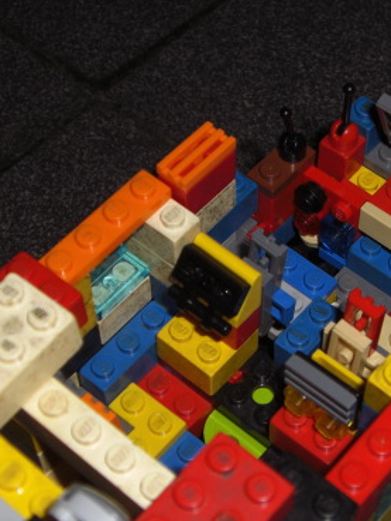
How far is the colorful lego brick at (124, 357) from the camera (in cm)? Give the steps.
Edges: (90, 392), (168, 313)
Real size ≈ 2.5 cm
Size in the image = √((168 − 90)² + (392 − 313)²) = 111 px
Focal length ≈ 1230 px
Depth = focal length × real size ÷ size in the image = 1230 × 2.5 ÷ 111 = 27.7 cm
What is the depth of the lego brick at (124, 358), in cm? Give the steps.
Edges: (89, 392), (170, 315)
Real size ≈ 2.5 cm
Size in the image = √((170 − 89)² + (392 − 315)²) = 112 px
Depth = focal length × real size ÷ size in the image = 1230 × 2.5 ÷ 112 = 27.5 cm
